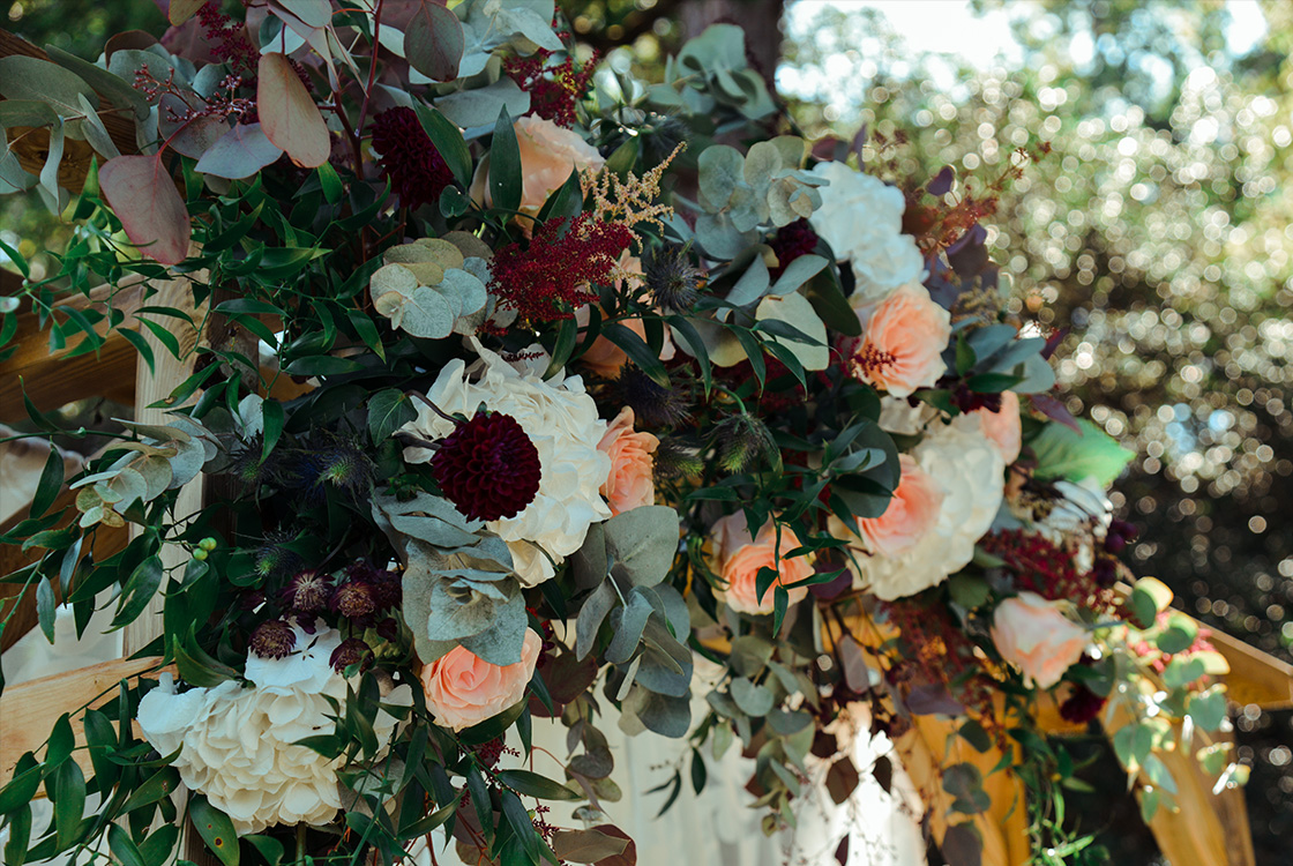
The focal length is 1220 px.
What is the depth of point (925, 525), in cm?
94.8
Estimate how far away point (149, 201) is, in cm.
67.6
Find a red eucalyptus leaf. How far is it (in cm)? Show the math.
Location: (290, 112)
Edges: (262, 54), (315, 166)
Size in the image = sqrt((315 - 262)**2 + (166 - 54)**2) = 124 px
Real size ~ 6.7 cm
Depth = focal length * real size / size in the image = 1220 * 6.7 / 124 = 65.9 cm
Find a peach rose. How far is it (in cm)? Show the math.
Location: (476, 684)
Edges: (427, 703), (538, 659)
Size in the image = sqrt((538 - 427)**2 + (703 - 659)**2) = 119 px
Real size ~ 6.6 cm
Depth = focal length * real size / size in the image = 1220 * 6.6 / 119 = 67.7 cm
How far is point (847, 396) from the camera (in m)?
0.935
